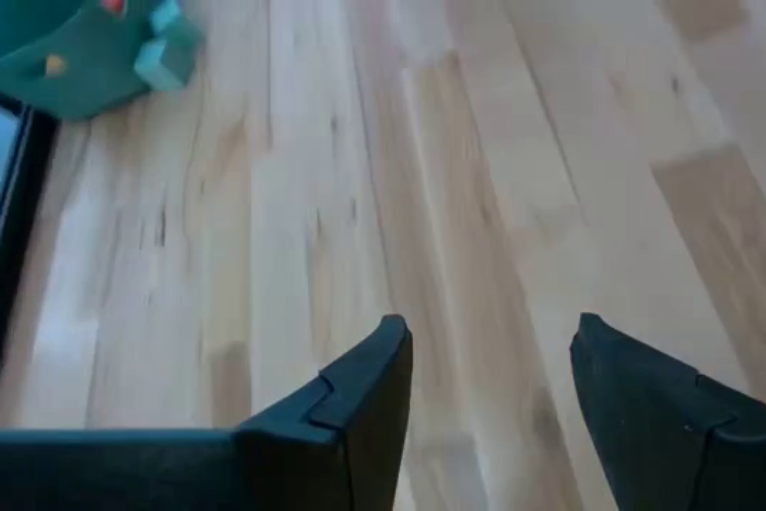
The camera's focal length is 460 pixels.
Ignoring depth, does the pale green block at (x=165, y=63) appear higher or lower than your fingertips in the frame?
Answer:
higher
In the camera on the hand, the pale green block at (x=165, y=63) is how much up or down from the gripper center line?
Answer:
up: 8.2 cm
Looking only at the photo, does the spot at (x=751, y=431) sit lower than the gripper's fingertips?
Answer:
yes
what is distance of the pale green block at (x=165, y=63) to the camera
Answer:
~40.0 cm
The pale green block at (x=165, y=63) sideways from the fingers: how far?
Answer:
left: 26.0 cm
